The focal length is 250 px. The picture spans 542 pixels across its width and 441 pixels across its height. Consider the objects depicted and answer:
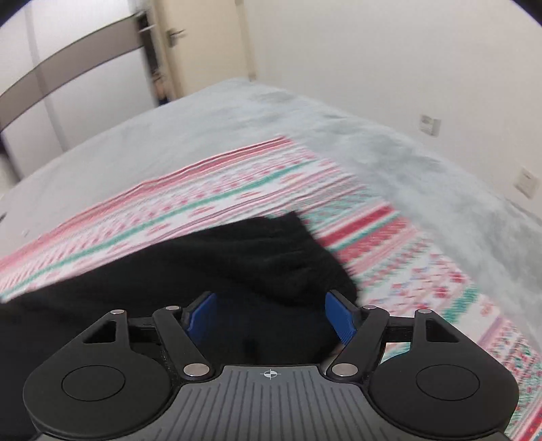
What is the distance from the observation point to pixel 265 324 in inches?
6.96

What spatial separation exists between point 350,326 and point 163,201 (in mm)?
351

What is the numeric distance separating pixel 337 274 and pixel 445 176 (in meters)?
0.24

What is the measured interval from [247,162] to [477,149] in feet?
2.93

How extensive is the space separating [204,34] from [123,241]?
2342mm

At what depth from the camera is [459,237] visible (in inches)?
8.98

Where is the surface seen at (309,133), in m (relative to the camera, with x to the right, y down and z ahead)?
(0.072, -0.202, 0.472)

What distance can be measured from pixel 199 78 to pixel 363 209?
2.32 meters

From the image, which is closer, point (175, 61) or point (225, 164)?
point (225, 164)

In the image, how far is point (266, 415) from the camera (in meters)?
0.04

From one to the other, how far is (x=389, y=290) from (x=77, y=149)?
1.35 metres

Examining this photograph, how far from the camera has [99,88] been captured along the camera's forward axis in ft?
4.32

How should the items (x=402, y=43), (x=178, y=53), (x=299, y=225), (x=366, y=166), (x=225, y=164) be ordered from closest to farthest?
(x=299, y=225), (x=366, y=166), (x=225, y=164), (x=402, y=43), (x=178, y=53)

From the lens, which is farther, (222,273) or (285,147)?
(285,147)

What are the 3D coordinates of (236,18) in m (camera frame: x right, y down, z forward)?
(-0.346, -2.026, 1.710)

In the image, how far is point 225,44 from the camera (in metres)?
1.85

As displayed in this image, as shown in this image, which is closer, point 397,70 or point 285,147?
point 285,147

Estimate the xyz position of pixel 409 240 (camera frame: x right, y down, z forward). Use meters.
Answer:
(0.144, 0.005, 0.243)

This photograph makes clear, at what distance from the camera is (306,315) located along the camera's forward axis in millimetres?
178

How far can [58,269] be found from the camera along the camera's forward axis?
29.1 cm

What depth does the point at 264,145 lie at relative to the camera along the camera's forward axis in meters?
0.46

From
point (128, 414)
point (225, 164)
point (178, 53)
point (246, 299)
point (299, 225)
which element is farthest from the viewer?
point (178, 53)

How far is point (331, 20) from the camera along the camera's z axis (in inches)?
41.04
